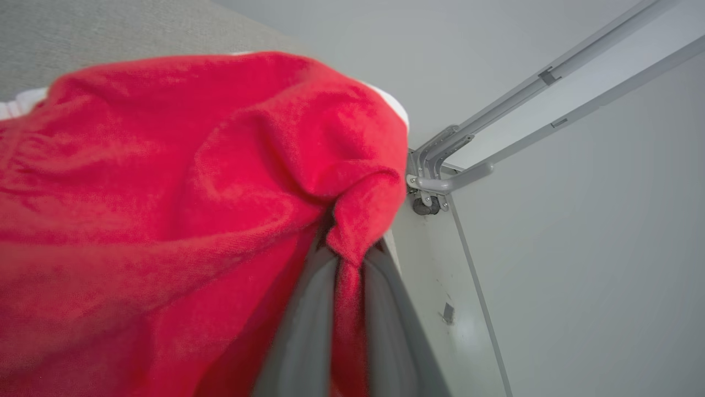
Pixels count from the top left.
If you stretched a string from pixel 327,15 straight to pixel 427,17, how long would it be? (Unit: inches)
7.9 in.
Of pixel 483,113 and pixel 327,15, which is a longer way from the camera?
Pixel 483,113.
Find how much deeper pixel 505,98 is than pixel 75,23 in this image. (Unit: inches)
22.5 in.
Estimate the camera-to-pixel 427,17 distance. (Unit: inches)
21.5 in.
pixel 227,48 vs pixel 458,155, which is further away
Pixel 458,155.
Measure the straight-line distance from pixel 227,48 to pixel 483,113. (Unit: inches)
29.5 in.
